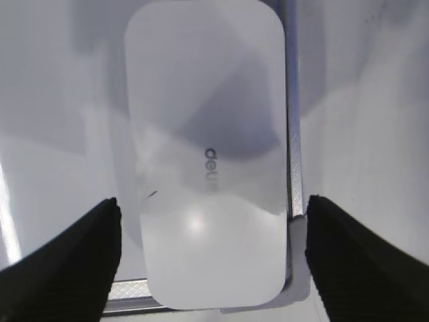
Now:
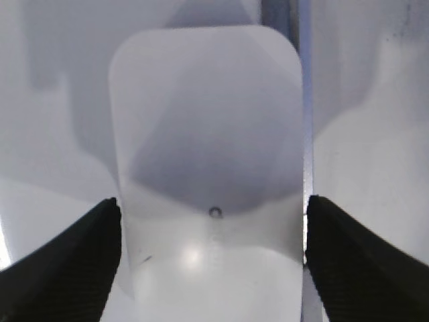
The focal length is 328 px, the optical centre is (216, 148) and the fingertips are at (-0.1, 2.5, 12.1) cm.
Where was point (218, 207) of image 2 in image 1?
[213, 149]
